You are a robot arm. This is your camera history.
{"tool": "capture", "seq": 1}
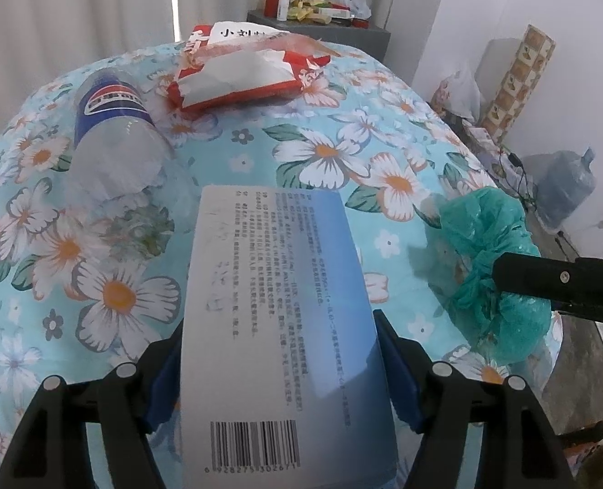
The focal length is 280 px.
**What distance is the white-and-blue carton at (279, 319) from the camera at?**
Roughly 9.5cm from the viewpoint.

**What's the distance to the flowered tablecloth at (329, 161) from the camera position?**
Close to 20.4cm.

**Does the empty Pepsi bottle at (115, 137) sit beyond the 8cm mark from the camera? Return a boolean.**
True

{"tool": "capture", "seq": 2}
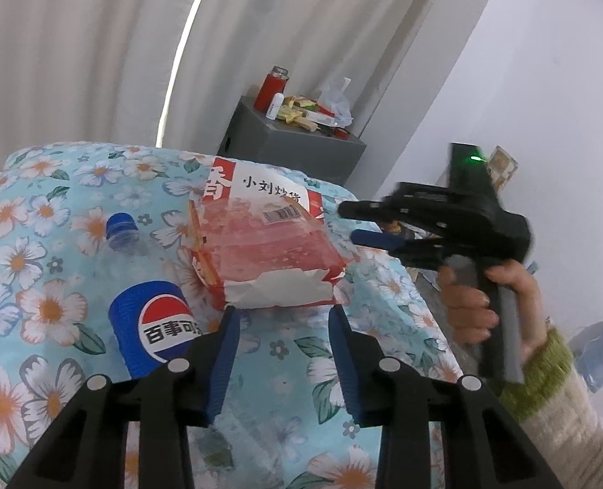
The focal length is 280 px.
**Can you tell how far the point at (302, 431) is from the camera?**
18.7cm from the camera.

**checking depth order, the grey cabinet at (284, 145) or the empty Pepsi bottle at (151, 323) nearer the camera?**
The empty Pepsi bottle is closer to the camera.

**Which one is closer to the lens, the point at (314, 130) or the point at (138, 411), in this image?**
The closer one is the point at (138, 411).

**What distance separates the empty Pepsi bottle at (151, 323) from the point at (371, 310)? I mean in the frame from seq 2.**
approx 24.8cm

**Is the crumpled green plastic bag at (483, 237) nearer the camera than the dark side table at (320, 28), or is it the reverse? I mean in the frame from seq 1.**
Closer: the crumpled green plastic bag

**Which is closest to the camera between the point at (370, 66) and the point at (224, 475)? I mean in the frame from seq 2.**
The point at (224, 475) sits closer.

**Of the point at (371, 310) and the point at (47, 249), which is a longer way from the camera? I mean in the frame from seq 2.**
The point at (371, 310) sits farther back.

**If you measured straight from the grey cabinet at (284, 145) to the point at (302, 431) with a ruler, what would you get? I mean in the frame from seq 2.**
Best guess: 93.0cm.

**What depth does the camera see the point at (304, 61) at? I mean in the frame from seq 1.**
The depth is 21.1cm.

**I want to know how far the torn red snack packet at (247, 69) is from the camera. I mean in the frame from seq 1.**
It's roughly 18.9cm from the lens.

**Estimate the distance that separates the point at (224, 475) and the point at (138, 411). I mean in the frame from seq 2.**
It comes to 13.6cm.

